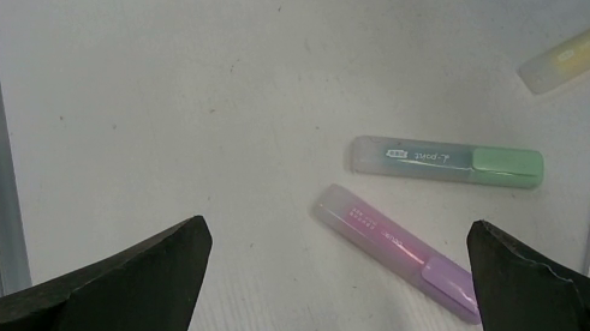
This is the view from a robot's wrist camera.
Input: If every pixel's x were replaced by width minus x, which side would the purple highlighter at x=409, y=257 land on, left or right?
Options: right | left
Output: left
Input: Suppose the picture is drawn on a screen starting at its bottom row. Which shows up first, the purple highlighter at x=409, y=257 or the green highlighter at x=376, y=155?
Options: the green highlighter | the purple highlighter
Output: the purple highlighter
